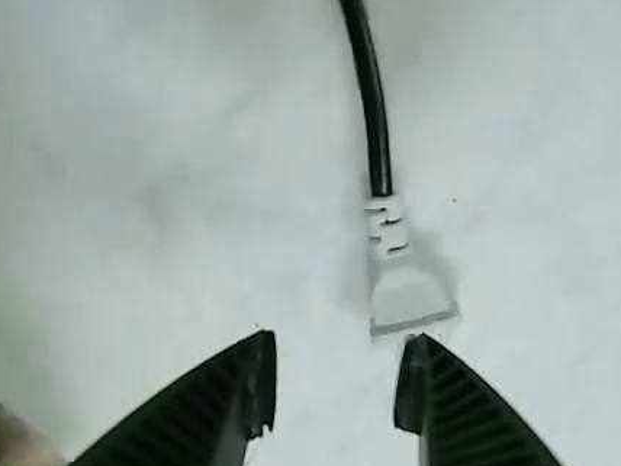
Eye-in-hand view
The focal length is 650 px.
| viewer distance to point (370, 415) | 194 mm. |
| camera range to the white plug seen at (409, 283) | 174 mm. |
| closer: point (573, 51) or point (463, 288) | Point (573, 51). |
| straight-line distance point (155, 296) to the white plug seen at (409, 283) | 71 mm. |
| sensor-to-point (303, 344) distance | 186 mm. |
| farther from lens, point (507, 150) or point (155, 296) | Point (155, 296). |
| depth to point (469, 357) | 182 mm. |
